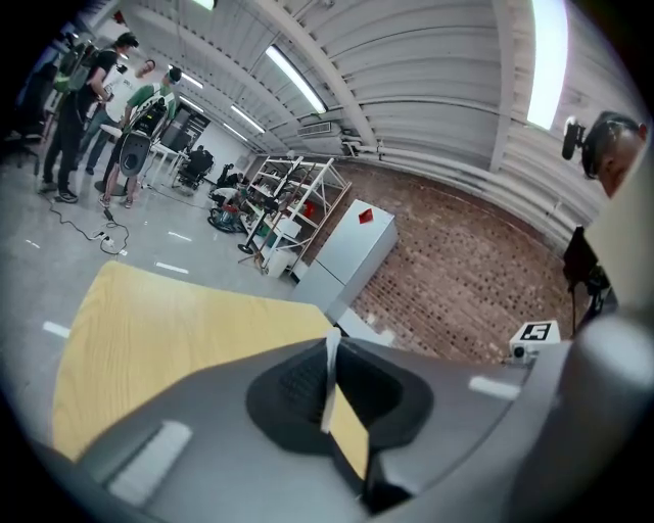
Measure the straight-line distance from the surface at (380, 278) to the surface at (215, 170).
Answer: 6.23 meters
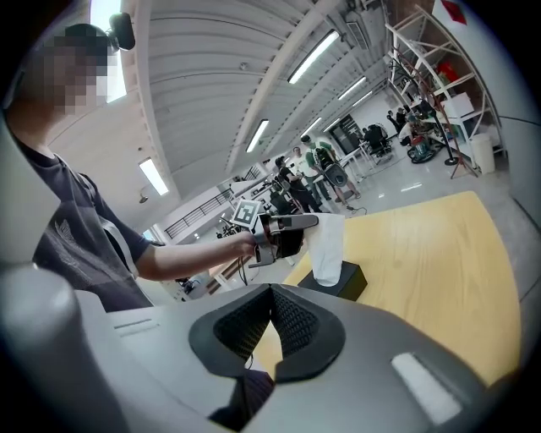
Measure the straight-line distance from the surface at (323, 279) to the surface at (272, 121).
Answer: 4.22 meters
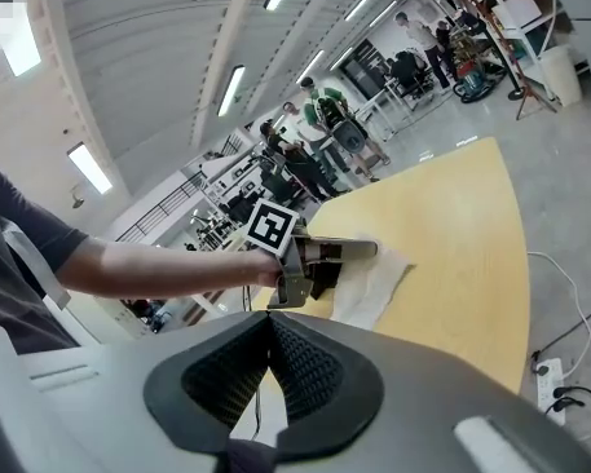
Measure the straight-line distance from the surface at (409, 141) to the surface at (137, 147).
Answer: 4.28 meters
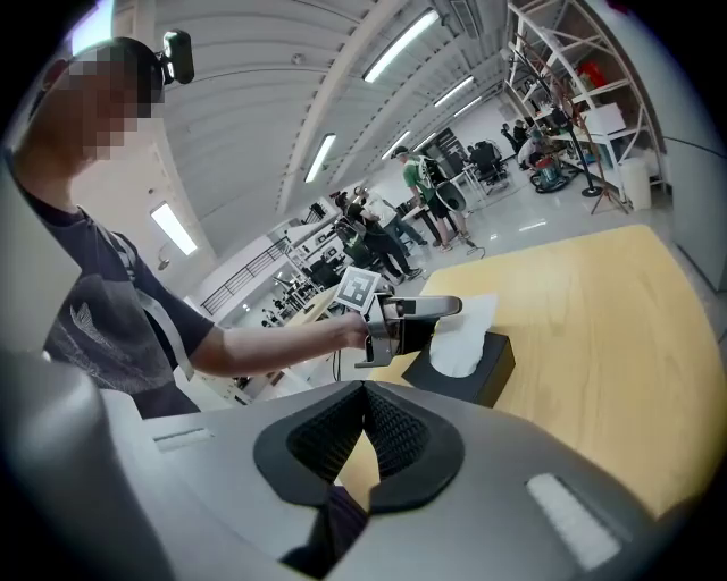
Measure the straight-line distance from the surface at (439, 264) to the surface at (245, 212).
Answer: 3.60 meters
